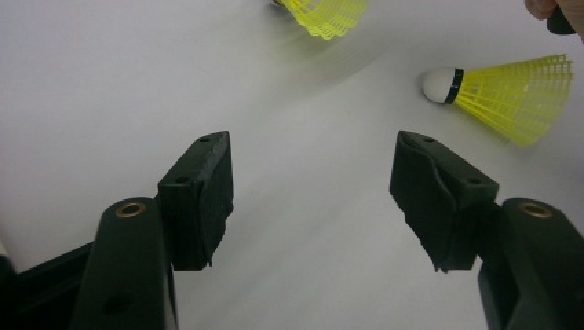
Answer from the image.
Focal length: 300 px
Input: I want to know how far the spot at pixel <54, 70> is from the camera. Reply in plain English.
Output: The depth of the spot at pixel <54, 70> is 0.196 m.
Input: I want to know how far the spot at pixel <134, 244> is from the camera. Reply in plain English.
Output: The depth of the spot at pixel <134, 244> is 0.062 m.
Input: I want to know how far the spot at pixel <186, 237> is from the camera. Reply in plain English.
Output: The depth of the spot at pixel <186, 237> is 0.077 m.
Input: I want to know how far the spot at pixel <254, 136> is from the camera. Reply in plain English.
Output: The depth of the spot at pixel <254, 136> is 0.202 m.
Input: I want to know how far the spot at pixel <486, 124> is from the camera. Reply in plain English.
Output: The depth of the spot at pixel <486, 124> is 0.224 m.
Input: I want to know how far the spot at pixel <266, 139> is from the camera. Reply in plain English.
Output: The depth of the spot at pixel <266, 139> is 0.203 m.
